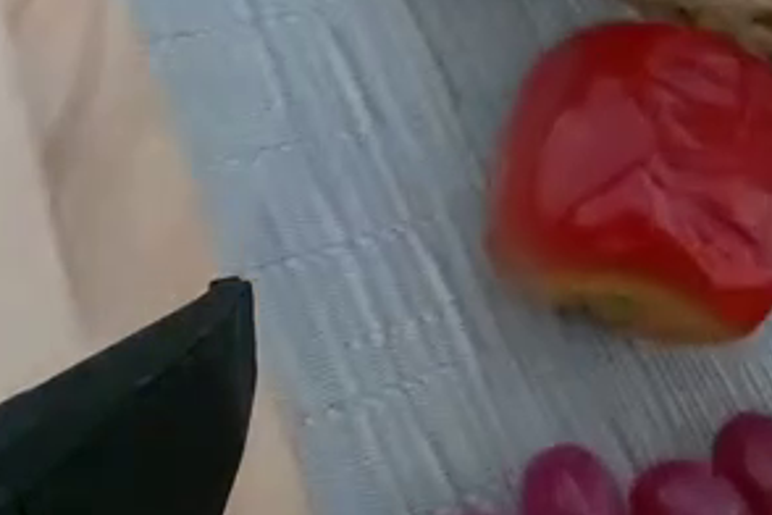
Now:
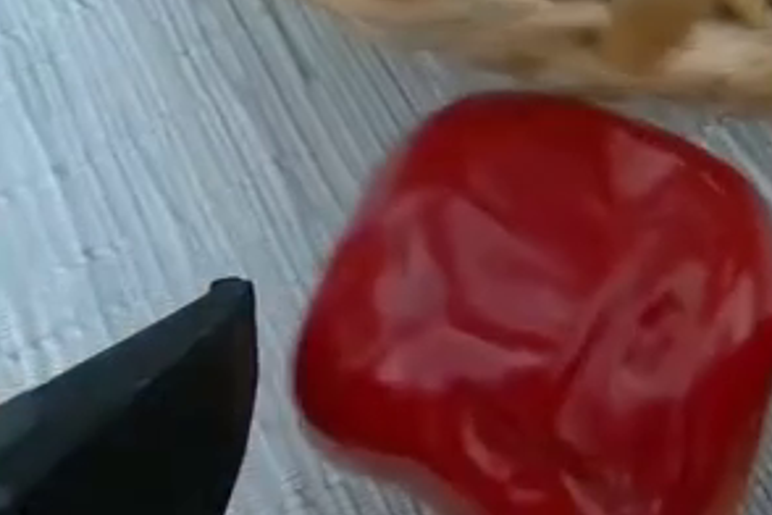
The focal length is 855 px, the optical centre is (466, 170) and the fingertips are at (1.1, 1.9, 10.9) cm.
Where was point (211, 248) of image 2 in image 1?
[386, 112]
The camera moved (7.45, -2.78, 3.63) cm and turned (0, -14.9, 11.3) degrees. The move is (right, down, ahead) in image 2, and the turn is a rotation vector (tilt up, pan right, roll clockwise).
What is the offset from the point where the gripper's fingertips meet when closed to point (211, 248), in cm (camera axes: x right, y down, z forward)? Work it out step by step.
Same point in image 1: (386, 112)
Lens distortion: small
With the camera's turn undone = (386, 112) rotated by (0, 14.9, -11.3) degrees = (598, 106)
Disparity in x = 598 − 211 = 387 px
Pixels from centre = 598 − 466 = 132 px
Depth = (focal length × move right − pixels from centre × move ahead) / disparity = (855 × 7.45 − 132 × 3.63) / 387 = (6369.75 − 479.16) / 387 = 5890.59 / 387 = 15.2 cm
Right of the camera = (x − centre x) × depth / focal length = (211 − 466) × 15.2 / 855 = -4.5 cm
Down from the camera = (y − centre y) × depth / focal length = (248 − 170) × 15.2 / 855 = 1.4 cm
Offset = (right, down, depth) − fingertips = (-4.5, 1.4, 15.2) − (1.1, 1.9, 10.9) = (-5.6, -0.5, 4.3) cm
Is that point where the fingertips would close? no
